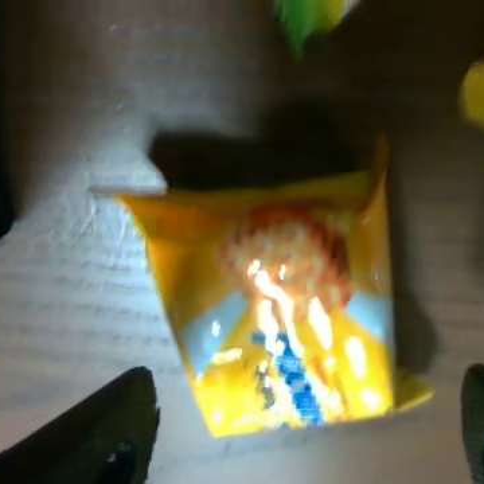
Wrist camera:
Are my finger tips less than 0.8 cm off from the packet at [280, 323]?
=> No.
